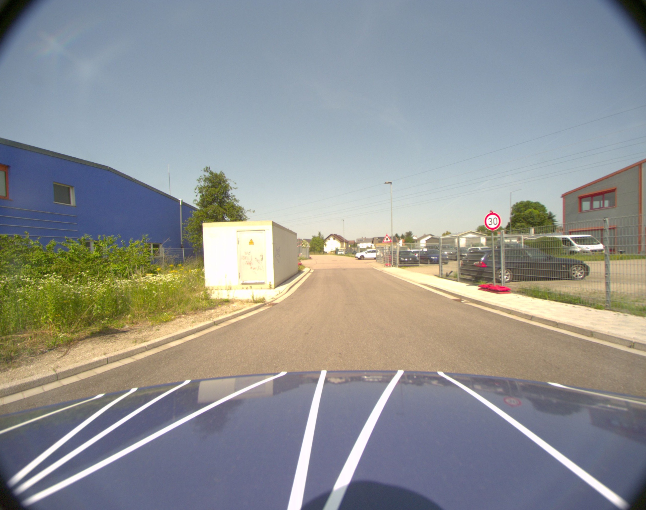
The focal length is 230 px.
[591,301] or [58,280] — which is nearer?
[591,301]

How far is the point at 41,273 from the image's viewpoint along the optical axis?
27.4 feet

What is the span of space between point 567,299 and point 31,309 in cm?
1228

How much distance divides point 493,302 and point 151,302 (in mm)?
9877

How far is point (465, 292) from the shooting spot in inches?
331

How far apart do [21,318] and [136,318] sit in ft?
5.85

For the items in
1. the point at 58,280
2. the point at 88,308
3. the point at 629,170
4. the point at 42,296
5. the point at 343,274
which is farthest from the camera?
the point at 629,170

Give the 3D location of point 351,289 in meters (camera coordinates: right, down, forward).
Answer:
(1.24, 1.45, 10.24)

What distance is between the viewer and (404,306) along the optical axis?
23.1 feet

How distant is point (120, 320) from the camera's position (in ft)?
18.2

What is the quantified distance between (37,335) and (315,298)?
6720 mm

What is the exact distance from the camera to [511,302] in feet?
22.3

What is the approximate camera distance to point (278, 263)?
10.4 m

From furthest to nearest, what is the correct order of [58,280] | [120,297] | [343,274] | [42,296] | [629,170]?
1. [629,170]
2. [343,274]
3. [58,280]
4. [120,297]
5. [42,296]

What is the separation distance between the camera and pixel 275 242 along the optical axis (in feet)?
33.0

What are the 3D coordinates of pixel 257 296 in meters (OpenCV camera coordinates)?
(-2.63, 1.54, 8.94)

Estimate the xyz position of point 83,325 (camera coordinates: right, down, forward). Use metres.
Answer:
(-5.24, 1.48, 4.94)

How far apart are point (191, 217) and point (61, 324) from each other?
73.3ft

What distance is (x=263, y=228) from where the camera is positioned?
31.0ft

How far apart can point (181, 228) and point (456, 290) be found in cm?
2413

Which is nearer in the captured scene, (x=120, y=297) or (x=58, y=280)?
(x=120, y=297)

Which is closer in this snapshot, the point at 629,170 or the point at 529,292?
the point at 529,292

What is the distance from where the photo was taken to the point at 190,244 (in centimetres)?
2392
